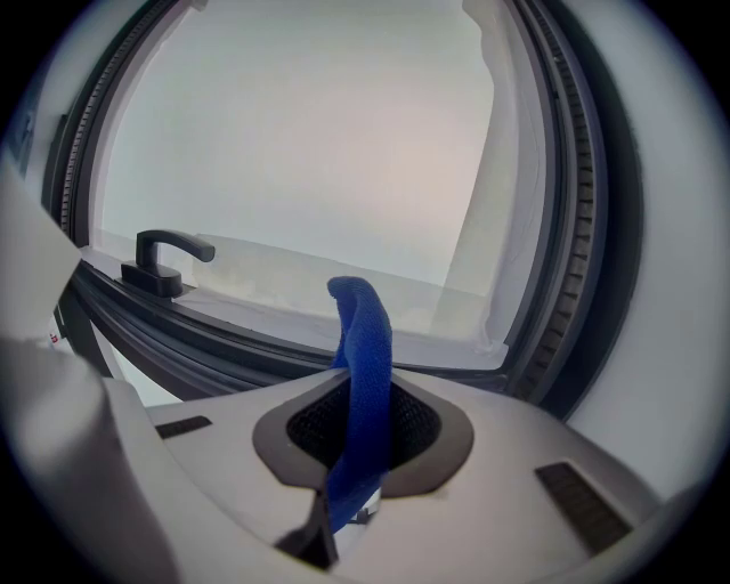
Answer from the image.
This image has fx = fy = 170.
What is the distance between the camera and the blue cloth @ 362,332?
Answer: 9.0 cm
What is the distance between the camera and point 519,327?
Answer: 11.7 cm
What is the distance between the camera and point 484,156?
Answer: 11.5 cm
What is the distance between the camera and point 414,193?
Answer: 12.8 cm
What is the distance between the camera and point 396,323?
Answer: 16.0 cm
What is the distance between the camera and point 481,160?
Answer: 11.6 cm
